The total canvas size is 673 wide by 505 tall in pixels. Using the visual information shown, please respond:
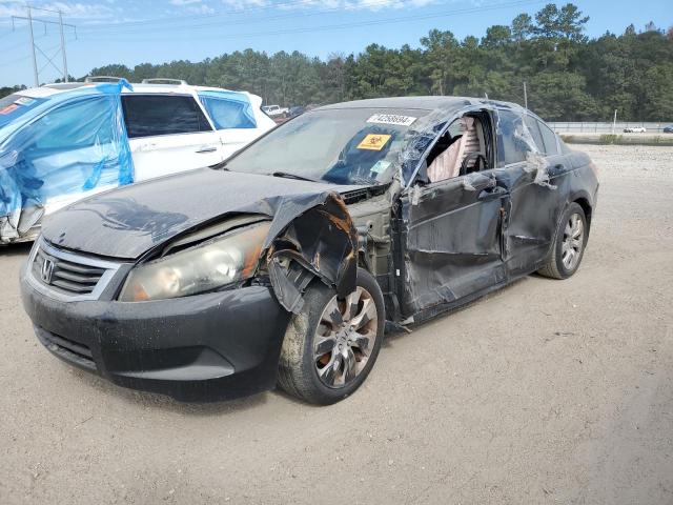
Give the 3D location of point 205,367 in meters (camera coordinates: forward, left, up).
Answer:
(2.80, 0.61, -0.54)

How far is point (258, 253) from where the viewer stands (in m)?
2.89

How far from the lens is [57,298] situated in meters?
2.94

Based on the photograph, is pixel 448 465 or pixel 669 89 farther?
pixel 669 89

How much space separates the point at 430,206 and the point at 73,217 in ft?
6.92

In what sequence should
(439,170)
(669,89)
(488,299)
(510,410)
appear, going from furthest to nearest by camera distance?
(669,89) > (488,299) > (439,170) > (510,410)

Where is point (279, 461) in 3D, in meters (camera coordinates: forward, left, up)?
(2.86, 0.27, -0.99)

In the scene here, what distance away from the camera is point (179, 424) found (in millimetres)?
3148

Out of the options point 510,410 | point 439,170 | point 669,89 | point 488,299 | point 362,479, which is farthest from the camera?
point 669,89

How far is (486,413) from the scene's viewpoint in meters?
3.29

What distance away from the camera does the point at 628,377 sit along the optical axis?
147 inches

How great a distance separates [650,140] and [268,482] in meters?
28.0

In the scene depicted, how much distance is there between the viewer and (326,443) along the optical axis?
299 centimetres

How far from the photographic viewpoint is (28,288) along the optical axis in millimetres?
3184

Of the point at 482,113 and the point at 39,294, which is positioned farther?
the point at 482,113

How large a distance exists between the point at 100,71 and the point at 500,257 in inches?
2548

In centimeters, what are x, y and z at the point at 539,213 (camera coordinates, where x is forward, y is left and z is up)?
(492, -167, 32)

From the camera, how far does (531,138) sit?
16.5 ft

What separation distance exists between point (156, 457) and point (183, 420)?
340 mm

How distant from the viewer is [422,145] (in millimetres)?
3865

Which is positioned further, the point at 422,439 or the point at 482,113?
the point at 482,113

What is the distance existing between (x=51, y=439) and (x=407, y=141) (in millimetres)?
2673

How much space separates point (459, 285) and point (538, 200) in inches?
51.9
